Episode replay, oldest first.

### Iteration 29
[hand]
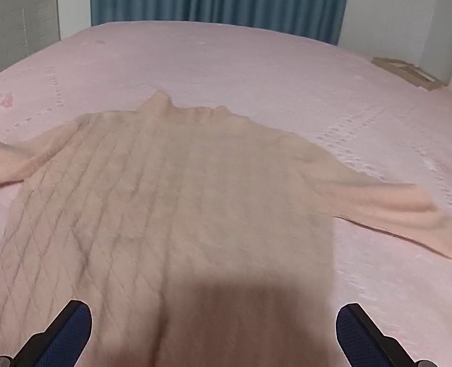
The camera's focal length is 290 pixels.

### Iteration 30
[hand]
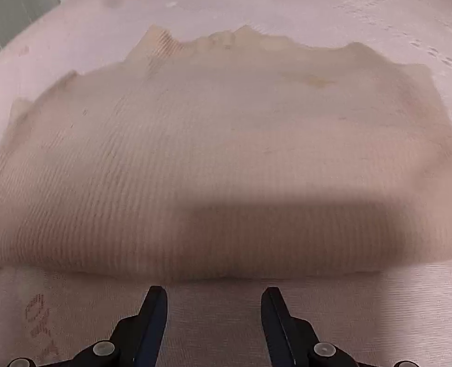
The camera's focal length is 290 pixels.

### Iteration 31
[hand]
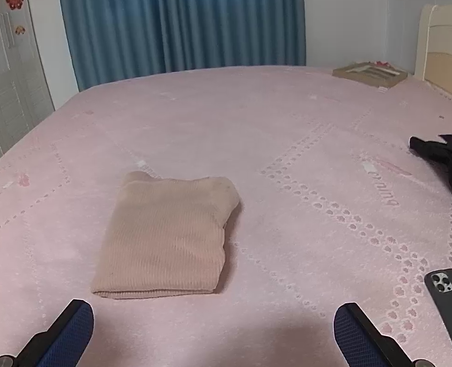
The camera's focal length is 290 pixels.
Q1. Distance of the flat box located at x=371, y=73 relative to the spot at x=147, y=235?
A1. They're about 157.6 cm apart.

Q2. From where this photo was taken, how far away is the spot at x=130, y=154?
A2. It's roughly 75.4 cm from the lens.

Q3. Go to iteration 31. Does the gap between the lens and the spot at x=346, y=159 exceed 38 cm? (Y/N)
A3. Y

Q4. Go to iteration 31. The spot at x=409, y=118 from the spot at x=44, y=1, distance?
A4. Around 278.3 cm, point to point.

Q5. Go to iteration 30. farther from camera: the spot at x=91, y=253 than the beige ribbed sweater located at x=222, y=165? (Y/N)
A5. N

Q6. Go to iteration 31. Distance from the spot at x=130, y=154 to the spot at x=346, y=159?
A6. Just about 56.0 cm.

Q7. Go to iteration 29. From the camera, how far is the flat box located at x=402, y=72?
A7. The depth is 114.8 cm.

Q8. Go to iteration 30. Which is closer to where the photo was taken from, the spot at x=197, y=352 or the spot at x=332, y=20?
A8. The spot at x=197, y=352 is closest.

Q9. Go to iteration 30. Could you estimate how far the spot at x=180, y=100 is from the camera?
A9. Roughly 21.9 cm from the viewpoint.

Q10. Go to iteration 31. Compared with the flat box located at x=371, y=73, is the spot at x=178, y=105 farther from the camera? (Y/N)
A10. N

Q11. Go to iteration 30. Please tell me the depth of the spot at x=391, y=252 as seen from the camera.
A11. Approximately 12.9 cm.

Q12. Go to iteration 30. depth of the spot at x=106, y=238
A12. 14.4 cm, roughly.

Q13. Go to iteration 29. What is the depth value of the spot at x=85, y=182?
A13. 31.8 cm, roughly.

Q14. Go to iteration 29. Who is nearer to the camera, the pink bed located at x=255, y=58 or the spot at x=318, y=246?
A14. I'd say the spot at x=318, y=246.

